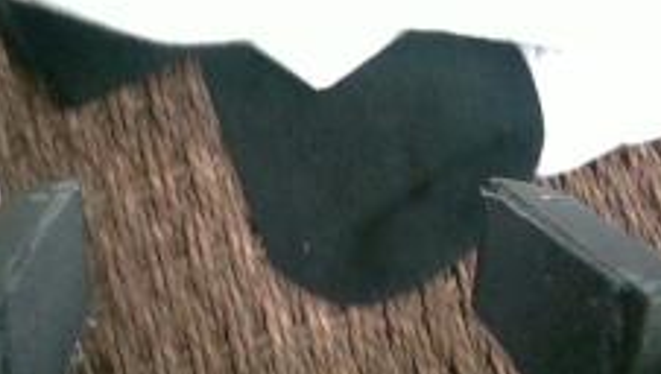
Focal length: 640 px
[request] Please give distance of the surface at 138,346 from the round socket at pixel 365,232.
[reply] Not visible
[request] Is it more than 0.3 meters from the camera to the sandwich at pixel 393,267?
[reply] Can't see any sandwich
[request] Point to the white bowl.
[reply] Not found
